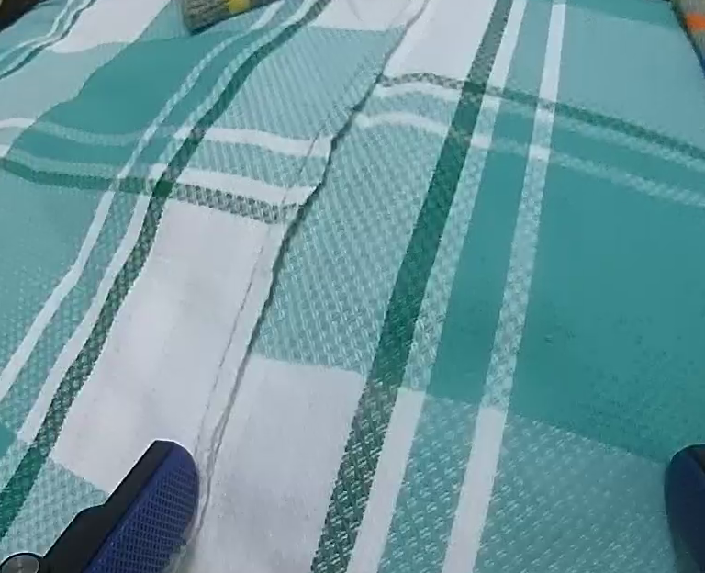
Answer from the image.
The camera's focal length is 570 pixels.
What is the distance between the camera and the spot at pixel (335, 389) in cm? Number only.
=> 10.6
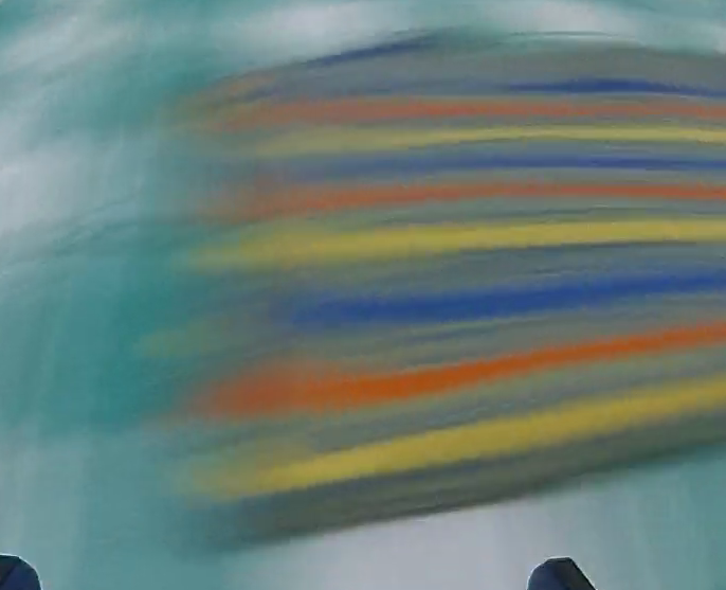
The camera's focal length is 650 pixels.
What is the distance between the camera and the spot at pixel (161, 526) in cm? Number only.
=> 13.4
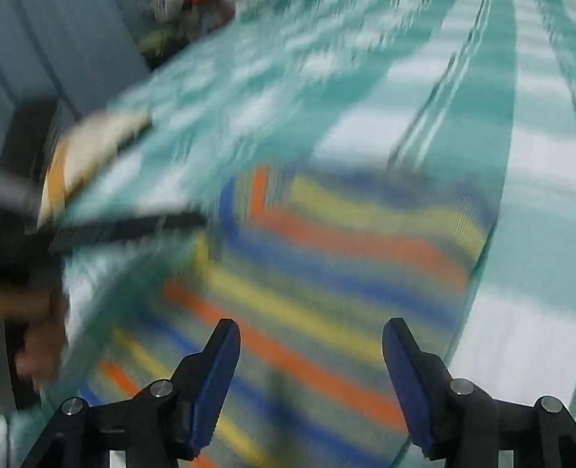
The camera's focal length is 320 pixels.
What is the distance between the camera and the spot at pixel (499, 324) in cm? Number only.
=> 13.5
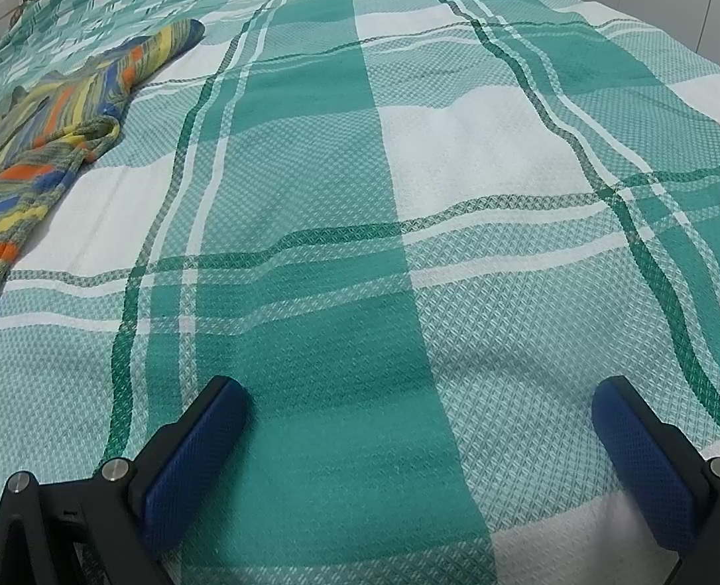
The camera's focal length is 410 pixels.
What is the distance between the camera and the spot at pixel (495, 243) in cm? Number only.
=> 10.4
